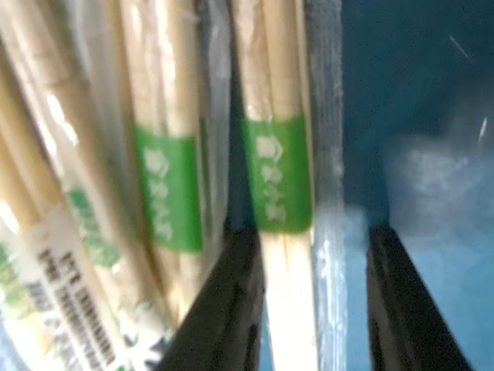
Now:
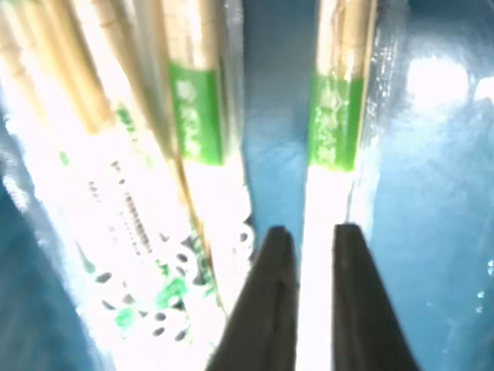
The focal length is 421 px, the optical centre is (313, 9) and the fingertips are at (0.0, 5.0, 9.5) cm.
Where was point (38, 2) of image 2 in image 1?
out of view
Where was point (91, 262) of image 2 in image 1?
out of view
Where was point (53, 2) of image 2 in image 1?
out of view
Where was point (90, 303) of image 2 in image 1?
out of view
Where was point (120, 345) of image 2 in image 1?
out of view
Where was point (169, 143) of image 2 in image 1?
[136, 226]
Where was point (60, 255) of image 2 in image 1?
out of view
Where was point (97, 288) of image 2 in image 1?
out of view
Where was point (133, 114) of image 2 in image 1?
[91, 195]
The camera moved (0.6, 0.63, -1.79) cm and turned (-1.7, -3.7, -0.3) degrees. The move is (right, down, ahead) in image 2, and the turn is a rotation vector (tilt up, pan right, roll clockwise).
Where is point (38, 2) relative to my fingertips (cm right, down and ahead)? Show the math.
In image 1: out of view, so can't triangulate
Estimated depth ≈ 9.1 cm
Right of the camera = (x - centre x) · depth / focal length = (38 - 313) · 9.1 / 421 = -5.9 cm
Down from the camera = (y - centre y) · depth / focal length = (2 - 9) · 9.1 / 421 = -0.2 cm
Offset = (right, down, depth) - fingertips = (-5.9, -0.2, 9.1) - (0.0, 5.0, 9.5) = (-5.9, -5.2, -0.4) cm
Is that point where the fingertips would close? no
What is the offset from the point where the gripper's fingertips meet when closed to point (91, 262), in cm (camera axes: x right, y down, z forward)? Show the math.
In image 1: out of view, so can't triangulate
Estimated depth ≈ 11.8 cm
Right of the camera ≈ -6.2 cm
Down from the camera ≈ 6.6 cm
Offset = (right, down, depth) - fingertips = (-6.2, 6.6, 11.8) - (0.0, 5.0, 9.5) = (-6.2, 1.6, 2.3) cm
Is that point where the fingertips would close? no
